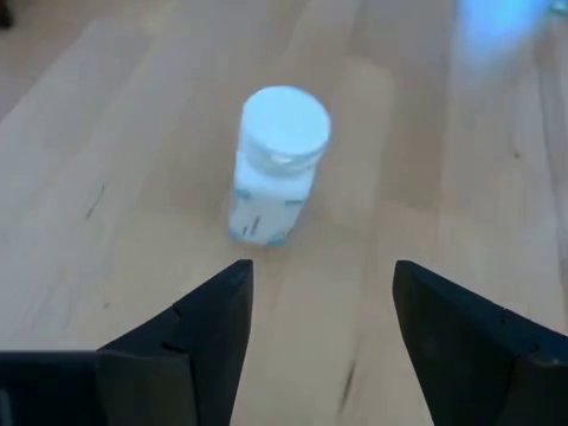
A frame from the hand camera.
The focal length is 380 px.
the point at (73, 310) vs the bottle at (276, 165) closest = the bottle at (276, 165)
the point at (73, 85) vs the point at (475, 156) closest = the point at (73, 85)
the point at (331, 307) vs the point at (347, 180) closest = the point at (331, 307)
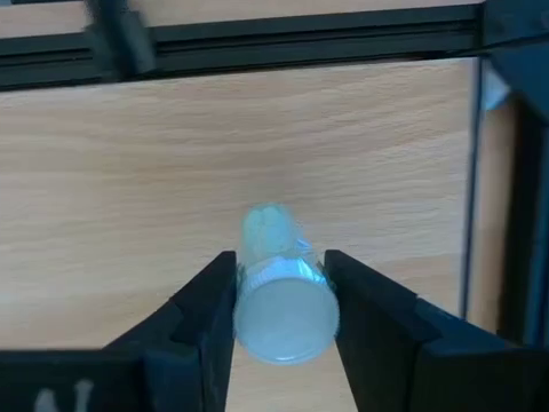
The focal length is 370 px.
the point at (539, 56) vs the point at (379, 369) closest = the point at (379, 369)
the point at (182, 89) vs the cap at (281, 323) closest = the cap at (281, 323)
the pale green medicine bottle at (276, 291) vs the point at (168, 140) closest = the pale green medicine bottle at (276, 291)
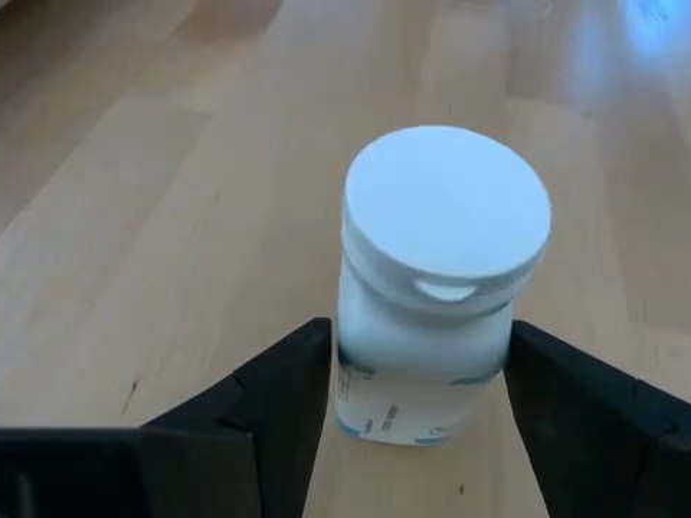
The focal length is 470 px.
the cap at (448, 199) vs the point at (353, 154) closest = the cap at (448, 199)
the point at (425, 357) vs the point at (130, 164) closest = the point at (425, 357)
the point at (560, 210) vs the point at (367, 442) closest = the point at (367, 442)
